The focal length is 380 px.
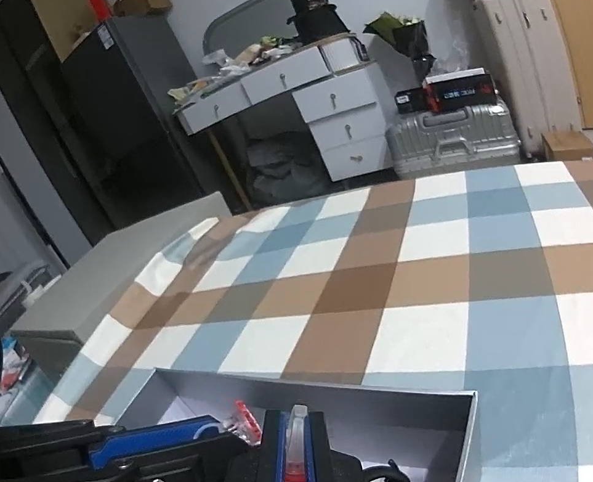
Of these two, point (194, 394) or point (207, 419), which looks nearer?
point (207, 419)

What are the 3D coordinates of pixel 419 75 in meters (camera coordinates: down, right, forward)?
(-0.823, 0.573, 1.649)

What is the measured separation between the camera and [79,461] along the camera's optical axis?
0.126m

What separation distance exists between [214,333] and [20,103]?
9.574ft

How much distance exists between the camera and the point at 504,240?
0.945 feet

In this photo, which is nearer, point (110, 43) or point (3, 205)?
point (110, 43)

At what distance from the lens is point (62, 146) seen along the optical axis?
7.412ft

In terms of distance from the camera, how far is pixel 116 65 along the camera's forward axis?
67.48 inches

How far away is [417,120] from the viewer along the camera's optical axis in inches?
49.62

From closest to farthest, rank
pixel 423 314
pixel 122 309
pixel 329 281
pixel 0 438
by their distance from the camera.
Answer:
pixel 0 438 → pixel 423 314 → pixel 329 281 → pixel 122 309

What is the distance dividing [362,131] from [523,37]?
0.812m

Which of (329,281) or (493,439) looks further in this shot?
(329,281)

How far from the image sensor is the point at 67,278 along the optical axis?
69.7cm

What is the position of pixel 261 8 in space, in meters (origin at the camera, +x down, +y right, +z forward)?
(-1.265, -0.179, 1.763)

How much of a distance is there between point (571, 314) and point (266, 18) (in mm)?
2048

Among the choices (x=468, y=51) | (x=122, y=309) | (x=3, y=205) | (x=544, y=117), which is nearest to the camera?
(x=122, y=309)

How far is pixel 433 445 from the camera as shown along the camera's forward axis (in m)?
0.134

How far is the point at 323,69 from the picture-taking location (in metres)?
1.488

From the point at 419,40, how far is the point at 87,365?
1763mm

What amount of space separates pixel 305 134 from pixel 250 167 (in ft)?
1.119

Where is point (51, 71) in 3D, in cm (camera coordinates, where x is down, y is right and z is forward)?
(-122.7, -157.6, 196.7)

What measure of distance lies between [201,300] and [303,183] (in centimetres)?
154.2

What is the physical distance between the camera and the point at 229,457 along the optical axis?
11.7 cm
